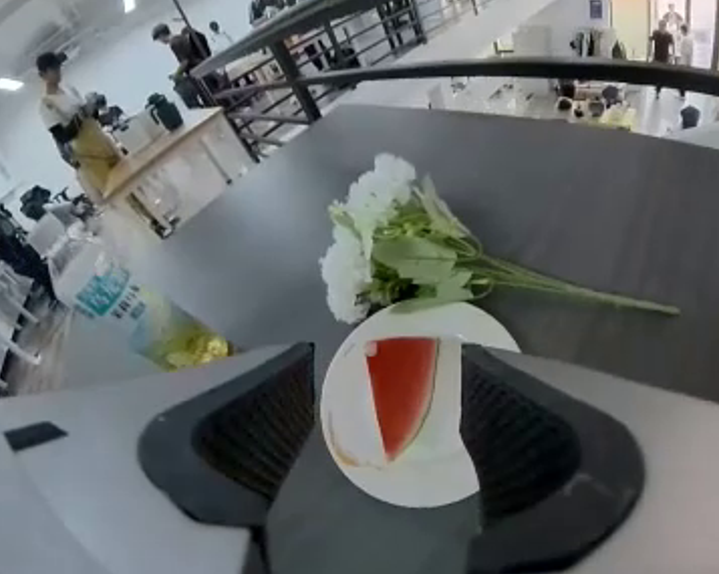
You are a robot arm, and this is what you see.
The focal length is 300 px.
Tell me how far into the scene the spot at column 405, row 478 sits, measured from the camera. Reply in plain English.
19.5 cm or so.
Tell me how far into the scene the spot at column 609, row 65 sits, measured from the camera. Reply in plain English.
27.5 cm or so.
Tell me how far into the scene the watermelon at pixel column 405, row 395 sits, measured from the camera. Reply in plain English.
22.1 cm or so.
